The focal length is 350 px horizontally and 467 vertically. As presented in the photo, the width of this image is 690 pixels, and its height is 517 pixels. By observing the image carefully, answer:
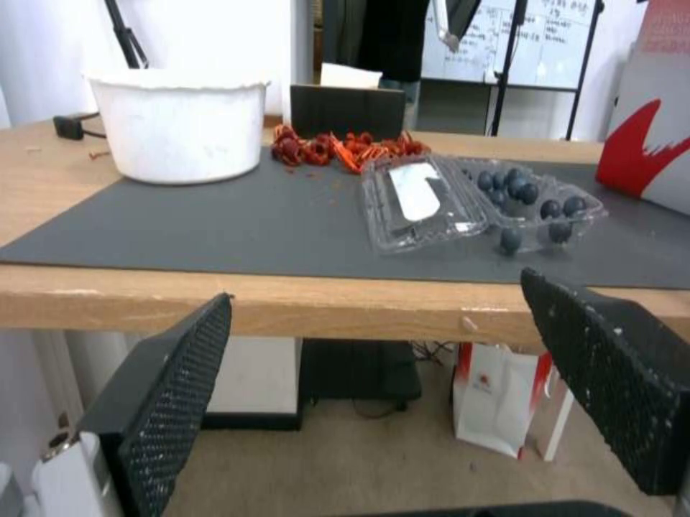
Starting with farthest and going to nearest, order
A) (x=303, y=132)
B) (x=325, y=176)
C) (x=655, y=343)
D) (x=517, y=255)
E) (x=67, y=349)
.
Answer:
(x=67, y=349), (x=303, y=132), (x=325, y=176), (x=517, y=255), (x=655, y=343)

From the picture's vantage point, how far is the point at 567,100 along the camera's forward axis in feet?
9.414

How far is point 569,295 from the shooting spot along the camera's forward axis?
0.096 metres

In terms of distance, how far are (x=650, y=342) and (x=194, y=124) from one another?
0.420 m

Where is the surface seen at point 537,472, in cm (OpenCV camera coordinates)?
(60.6, 49.7, 108.4)

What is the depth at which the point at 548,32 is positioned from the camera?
243.6 cm

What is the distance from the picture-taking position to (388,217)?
340mm

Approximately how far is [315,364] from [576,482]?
34.82 inches

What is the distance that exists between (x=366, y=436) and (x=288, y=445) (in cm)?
25.3

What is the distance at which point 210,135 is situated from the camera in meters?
0.411

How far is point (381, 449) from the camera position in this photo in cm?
111.7

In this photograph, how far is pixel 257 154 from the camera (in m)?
0.495

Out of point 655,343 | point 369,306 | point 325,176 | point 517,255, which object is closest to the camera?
point 655,343

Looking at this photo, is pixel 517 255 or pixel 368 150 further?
pixel 368 150

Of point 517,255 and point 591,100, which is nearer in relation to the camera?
point 517,255

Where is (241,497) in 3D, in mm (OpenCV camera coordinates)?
(-290, 501, 975)

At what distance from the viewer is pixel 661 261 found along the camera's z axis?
32.7 centimetres

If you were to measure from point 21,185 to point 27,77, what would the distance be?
586 millimetres

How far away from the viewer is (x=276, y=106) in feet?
2.727

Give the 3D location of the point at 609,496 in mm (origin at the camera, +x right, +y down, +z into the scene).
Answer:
(795, 532, 1039)

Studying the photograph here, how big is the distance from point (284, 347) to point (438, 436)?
56.2 centimetres

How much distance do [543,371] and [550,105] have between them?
2.474 metres

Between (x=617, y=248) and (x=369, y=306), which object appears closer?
(x=369, y=306)
